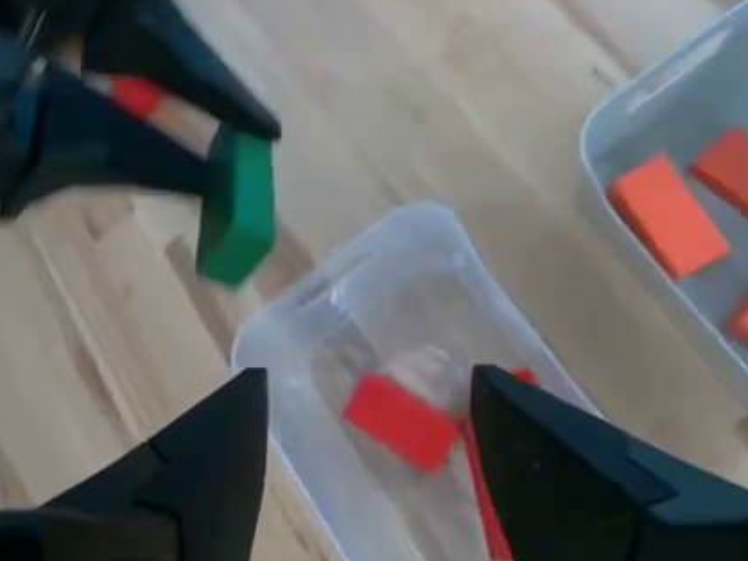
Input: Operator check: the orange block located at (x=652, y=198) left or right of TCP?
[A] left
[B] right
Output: [B]
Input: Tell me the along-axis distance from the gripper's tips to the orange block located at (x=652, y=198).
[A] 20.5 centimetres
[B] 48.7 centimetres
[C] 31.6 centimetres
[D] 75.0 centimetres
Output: [A]
